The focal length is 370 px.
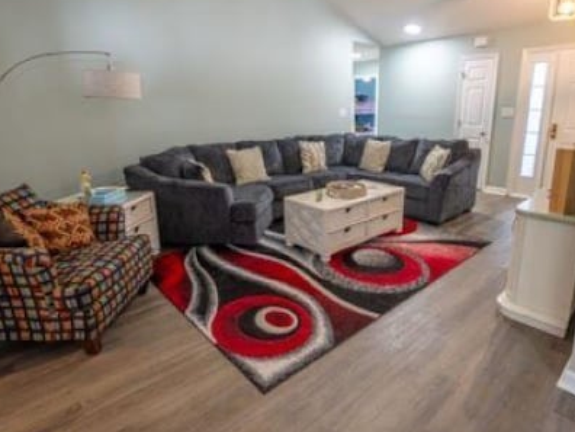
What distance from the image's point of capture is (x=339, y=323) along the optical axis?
2.20 meters

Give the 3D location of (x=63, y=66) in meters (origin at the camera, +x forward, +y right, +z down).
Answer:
(3.27, -1.98, -1.34)

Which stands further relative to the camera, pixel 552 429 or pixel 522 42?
pixel 522 42

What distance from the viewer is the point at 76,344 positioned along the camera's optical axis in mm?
2148

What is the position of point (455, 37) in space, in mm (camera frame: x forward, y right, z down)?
(5128, 2465, -2625)

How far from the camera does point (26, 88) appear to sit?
3.13m

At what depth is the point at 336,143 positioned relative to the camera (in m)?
5.22

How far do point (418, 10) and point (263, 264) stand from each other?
4106 millimetres

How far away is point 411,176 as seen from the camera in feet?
14.0

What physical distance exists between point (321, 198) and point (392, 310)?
119 centimetres

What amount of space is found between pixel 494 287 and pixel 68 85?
388 centimetres

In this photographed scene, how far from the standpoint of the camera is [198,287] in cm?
270

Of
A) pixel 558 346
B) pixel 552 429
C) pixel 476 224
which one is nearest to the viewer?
pixel 552 429

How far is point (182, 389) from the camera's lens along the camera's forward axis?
180 cm

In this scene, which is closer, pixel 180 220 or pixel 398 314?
pixel 398 314

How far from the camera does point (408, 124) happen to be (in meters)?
6.04

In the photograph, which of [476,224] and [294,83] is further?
[294,83]

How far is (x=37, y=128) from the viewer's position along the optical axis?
324cm

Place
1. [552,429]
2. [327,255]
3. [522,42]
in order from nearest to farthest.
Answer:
[552,429]
[327,255]
[522,42]

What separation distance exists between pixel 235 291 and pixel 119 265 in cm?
80

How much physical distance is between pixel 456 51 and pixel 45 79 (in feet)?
16.9

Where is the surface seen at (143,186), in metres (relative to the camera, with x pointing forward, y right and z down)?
(3.38, -1.30, -0.28)

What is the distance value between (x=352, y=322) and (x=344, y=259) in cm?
85
